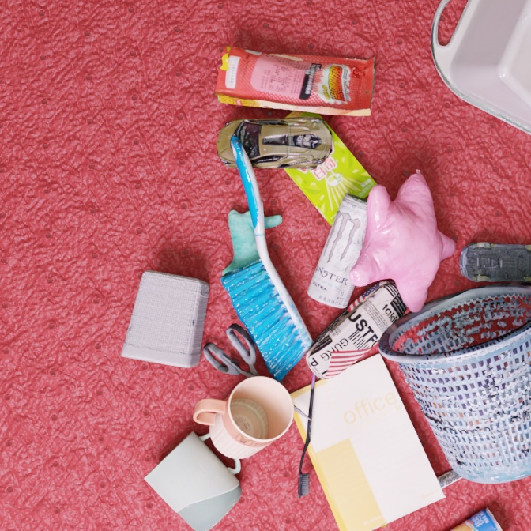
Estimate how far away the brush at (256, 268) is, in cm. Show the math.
Opposite edges: (231, 140), (289, 369)
Physical size across the view ≈ 31.2 cm
Apparent size = sqrt((289 - 231)^2 + (369 - 140)^2) = 236 px
Focal length ≈ 730 px
Depth = focal length * physical size / apparent size = 730 * 31.2 / 236 = 96.5 cm
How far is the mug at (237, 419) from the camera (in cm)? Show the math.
Opposite edges: (210, 437), (291, 398)
Physical size across the view ≈ 11.5 cm
Apparent size = sqrt((291 - 210)^2 + (437 - 398)^2) = 90 px
Depth = focal length * physical size / apparent size = 730 * 11.5 / 90 = 93.3 cm
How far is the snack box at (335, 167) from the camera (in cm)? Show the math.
Opposite edges: (292, 111), (364, 199)
Physical size across the view ≈ 15.6 cm
Apparent size = sqrt((364 - 292)^2 + (199 - 111)^2) = 114 px
Depth = focal length * physical size / apparent size = 730 * 15.6 / 114 = 99.9 cm
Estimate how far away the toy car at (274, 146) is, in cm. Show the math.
Opposite edges: (216, 143), (332, 143)
Physical size across the view ≈ 15.5 cm
Apparent size = 332 - 216 = 116 px
Depth = focal length * physical size / apparent size = 730 * 15.5 / 116 = 97.5 cm
